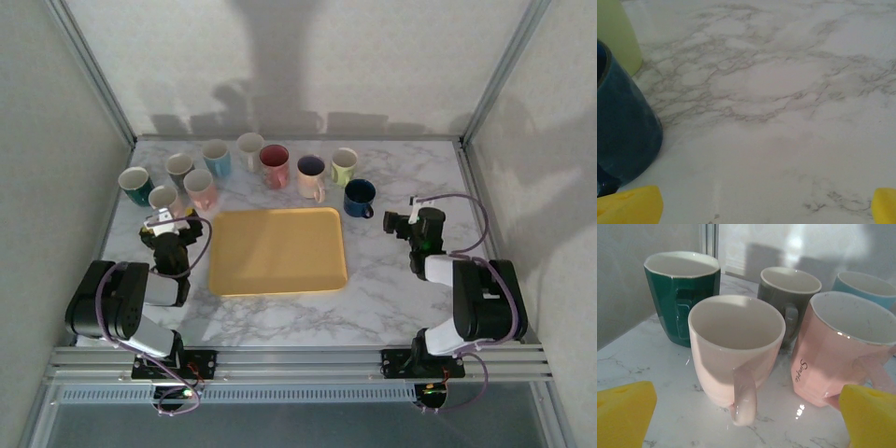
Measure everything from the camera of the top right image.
Q1. For the gripper to line up with the dark blue mug at pixel (618, 125), what vertical move in the end effector's frame is needed? Use cm.
A1. up by 1.0 cm

Q2. What is the vertical displacement of the light green mug at pixel (613, 32) from the gripper axis in the gripper frame? Use cm.
A2. up by 6.0 cm

Q3. depth of the light green mug at pixel (613, 32)
Use cm.
A3. 20.0 cm

Q4. How much further along its pointing direction must the tool tip go to reach the level of the dark blue mug at pixel (618, 125)? Use cm.
A4. 5.0 cm

Q5. Gripper needs to go left or right to reach the dark blue mug at pixel (618, 125)?
A5. left

